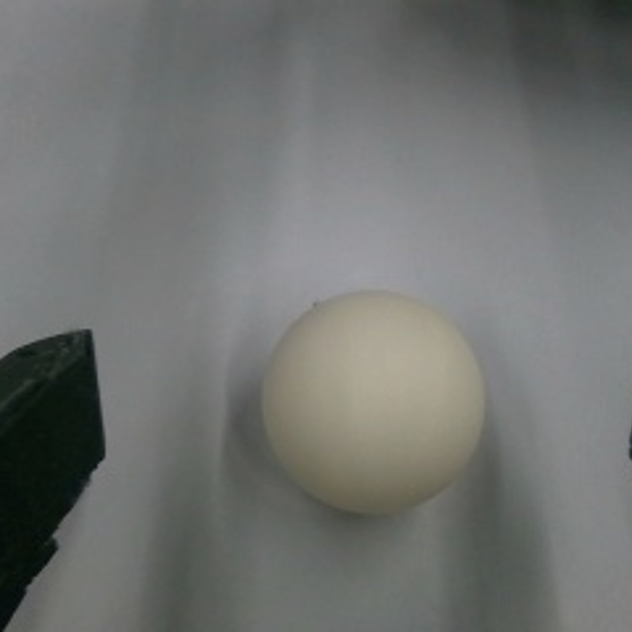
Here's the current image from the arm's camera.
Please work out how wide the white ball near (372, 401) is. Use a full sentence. The physical width of the white ball near (372, 401) comes out to 3.8 cm.
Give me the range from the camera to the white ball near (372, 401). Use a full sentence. In this image, the depth of the white ball near (372, 401) is roughly 9.1 cm.
